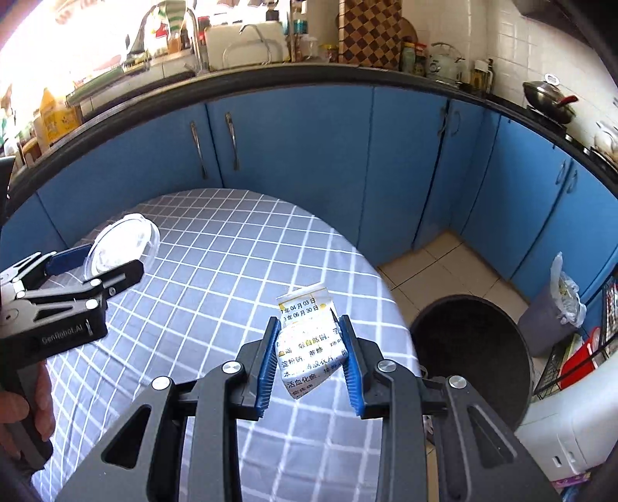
Question: How much greater is the camera distance to the tiled floor seen at (429, 255) than to the blue kitchen cabinets seen at (294, 139)? Report lengths in centimetres. A rough figure will do. Write numbers in words.
Answer: Sixty-four centimetres

Question: What's the camera depth reading for the lid seen at (122, 245)? Report lengths in centimetres. A rough figure will do. Write numbers in words.
Answer: Fifteen centimetres

Question: Please tell me the depth of the dark round bin seen at (469, 348) as seen from the camera. Report lengths in centimetres. A rough figure will do. Write numbers in words.
Answer: Thirty-three centimetres

Question: For the log: distance between the blue kitchen cabinets seen at (294, 139) and the tiled floor seen at (429, 255)? Report lengths in centimetres. A rough figure will do. Write numbers in words.
Answer: Ninety-three centimetres

Question: depth from camera for the spot at (430, 86)
Report lengths in centimetres. A rough figure will do. Write numbers in words.
Answer: Forty-nine centimetres

Question: Okay, the spot at (406, 253) versus the spot at (361, 364): which one's closer to the camera?
Answer: The spot at (361, 364)

Question: the spot at (393, 254) further from lens than the spot at (346, 264)
Answer: Yep

